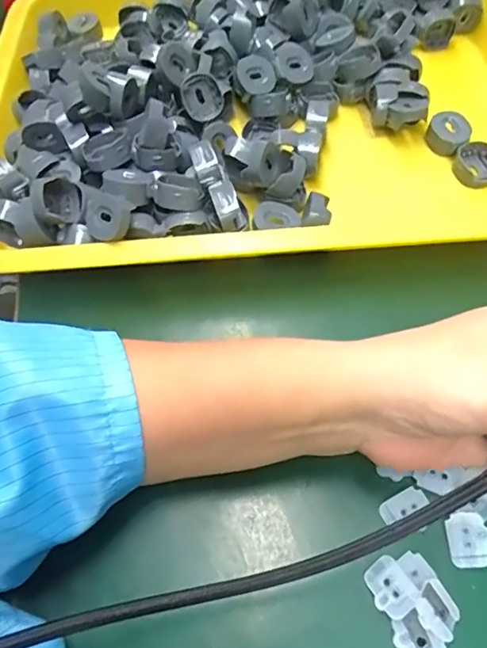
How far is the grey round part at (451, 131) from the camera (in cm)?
33.9
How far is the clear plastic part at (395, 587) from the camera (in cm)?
21.1
